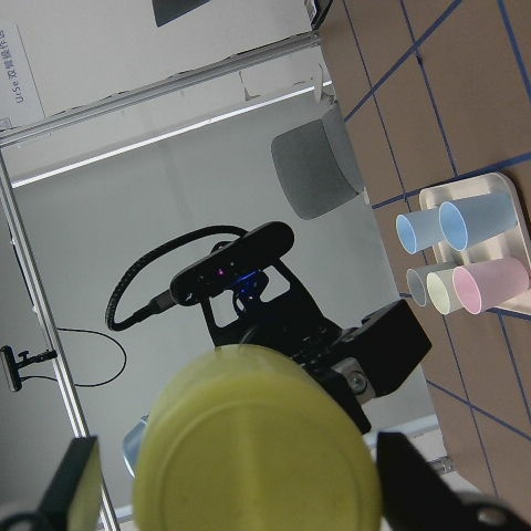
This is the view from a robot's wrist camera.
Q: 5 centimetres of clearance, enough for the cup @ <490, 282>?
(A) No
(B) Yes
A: (A) No
